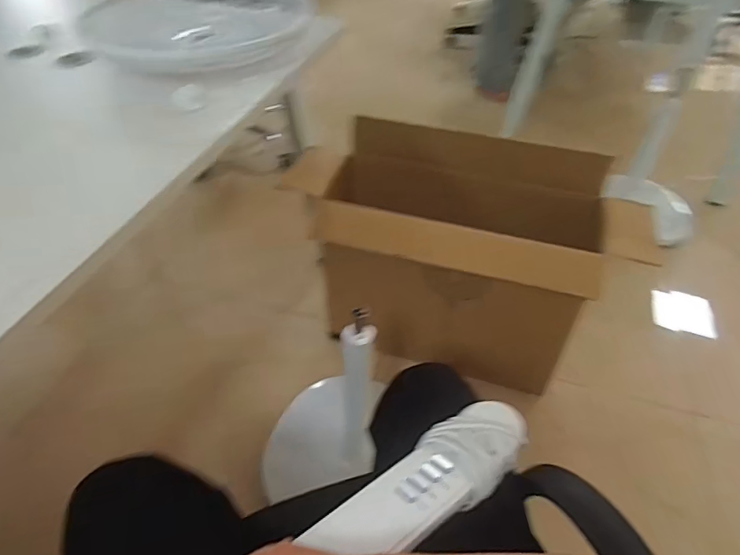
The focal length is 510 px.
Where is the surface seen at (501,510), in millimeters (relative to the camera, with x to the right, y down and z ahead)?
(161, 288, 631)

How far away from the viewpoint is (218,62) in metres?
1.056

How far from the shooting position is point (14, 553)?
1329 mm

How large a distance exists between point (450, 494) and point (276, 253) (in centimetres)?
123.7

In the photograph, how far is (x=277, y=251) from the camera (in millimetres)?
1660

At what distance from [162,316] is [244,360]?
320 mm

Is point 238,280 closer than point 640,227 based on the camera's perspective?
No

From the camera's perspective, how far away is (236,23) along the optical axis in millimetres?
1097

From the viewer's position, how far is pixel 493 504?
63.7 centimetres

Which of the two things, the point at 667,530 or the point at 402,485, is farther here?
the point at 667,530

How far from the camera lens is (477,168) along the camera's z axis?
4.303ft

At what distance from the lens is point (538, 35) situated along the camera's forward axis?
6.320ft

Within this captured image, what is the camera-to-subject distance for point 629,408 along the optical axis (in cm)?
161.9

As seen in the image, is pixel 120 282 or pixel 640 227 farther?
pixel 120 282

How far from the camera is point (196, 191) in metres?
2.066

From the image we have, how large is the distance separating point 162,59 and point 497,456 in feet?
3.216

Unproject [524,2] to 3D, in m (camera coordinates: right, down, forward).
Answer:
(0.664, -1.181, 2.176)

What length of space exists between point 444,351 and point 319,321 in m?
0.508

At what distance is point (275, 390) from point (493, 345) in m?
0.804

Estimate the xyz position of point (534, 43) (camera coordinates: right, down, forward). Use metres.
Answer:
(0.628, -0.896, 1.941)

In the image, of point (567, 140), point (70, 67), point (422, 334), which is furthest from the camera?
point (567, 140)

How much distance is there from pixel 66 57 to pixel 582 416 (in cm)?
172.7

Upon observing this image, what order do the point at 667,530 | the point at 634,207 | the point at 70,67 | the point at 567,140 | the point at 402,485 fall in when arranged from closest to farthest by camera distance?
1. the point at 402,485
2. the point at 70,67
3. the point at 634,207
4. the point at 667,530
5. the point at 567,140
